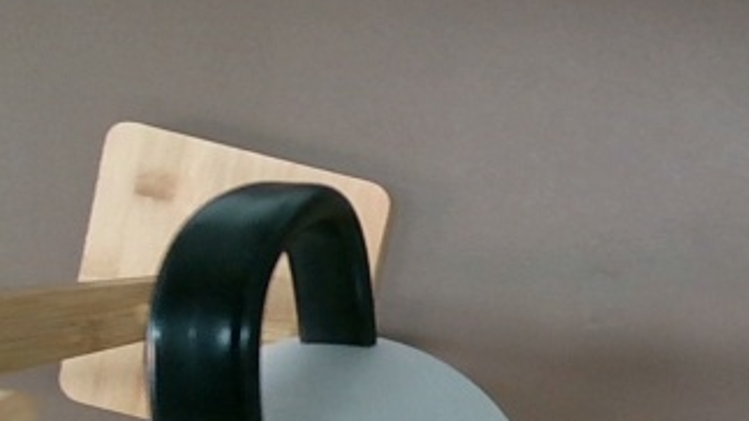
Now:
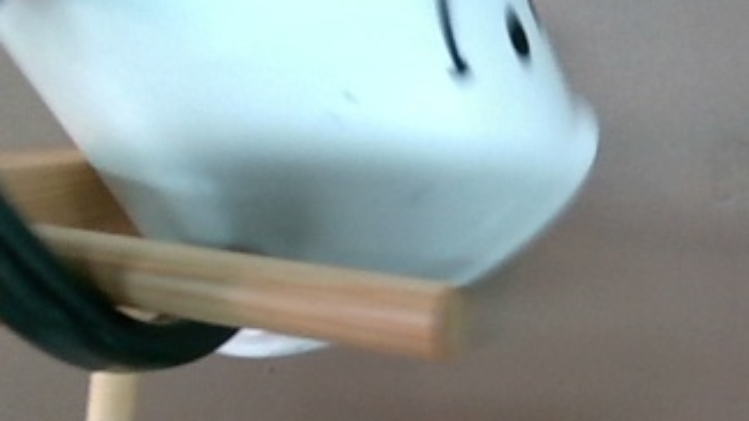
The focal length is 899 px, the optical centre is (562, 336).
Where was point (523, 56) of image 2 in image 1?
moved
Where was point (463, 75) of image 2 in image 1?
moved
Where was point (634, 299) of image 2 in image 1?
[515, 411]
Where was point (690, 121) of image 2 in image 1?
[558, 255]
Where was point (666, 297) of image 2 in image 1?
[544, 409]
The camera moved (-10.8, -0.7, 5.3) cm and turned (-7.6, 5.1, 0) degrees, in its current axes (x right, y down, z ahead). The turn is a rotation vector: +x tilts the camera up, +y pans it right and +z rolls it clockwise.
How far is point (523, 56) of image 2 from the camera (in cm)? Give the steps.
Same point in image 1: it moved, so can't triangulate
Depth ≈ 14.7 cm
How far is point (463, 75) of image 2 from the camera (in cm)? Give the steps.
Same point in image 1: it moved, so can't triangulate
Depth ≈ 13.9 cm
